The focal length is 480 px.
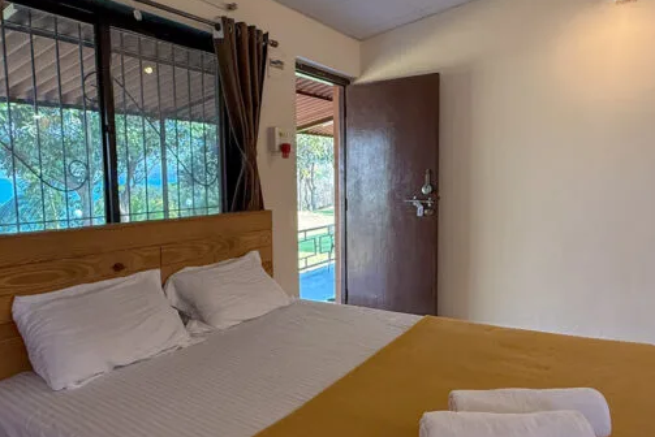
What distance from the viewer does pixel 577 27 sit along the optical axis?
3.18 meters

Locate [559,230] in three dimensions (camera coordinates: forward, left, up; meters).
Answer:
(3.33, -1.65, -0.09)

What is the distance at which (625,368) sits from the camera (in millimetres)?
1617

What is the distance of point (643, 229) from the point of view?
9.93ft

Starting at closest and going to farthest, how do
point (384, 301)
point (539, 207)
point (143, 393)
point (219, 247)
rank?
point (143, 393) → point (219, 247) → point (539, 207) → point (384, 301)

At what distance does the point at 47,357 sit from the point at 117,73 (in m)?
1.45

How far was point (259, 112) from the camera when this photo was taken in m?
3.02

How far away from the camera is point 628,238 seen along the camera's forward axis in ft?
10.1

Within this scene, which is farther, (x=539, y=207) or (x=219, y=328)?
(x=539, y=207)

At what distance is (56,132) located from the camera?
2.23 meters

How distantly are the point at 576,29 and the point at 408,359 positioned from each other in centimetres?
267

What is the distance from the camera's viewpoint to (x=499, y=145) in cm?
354

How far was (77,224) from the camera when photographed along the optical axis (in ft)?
7.58

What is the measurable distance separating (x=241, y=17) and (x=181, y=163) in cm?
95

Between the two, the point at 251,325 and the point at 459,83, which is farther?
the point at 459,83

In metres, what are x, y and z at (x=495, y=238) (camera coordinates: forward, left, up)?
(3.61, -1.29, -0.15)

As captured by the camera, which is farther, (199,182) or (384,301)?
(384,301)

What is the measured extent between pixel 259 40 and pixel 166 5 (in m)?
0.60

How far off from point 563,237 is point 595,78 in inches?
42.7

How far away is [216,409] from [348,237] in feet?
9.37

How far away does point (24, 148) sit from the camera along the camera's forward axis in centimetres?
212

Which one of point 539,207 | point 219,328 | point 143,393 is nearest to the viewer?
point 143,393

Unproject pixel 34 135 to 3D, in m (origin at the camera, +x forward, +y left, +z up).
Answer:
(2.15, 1.27, 0.36)
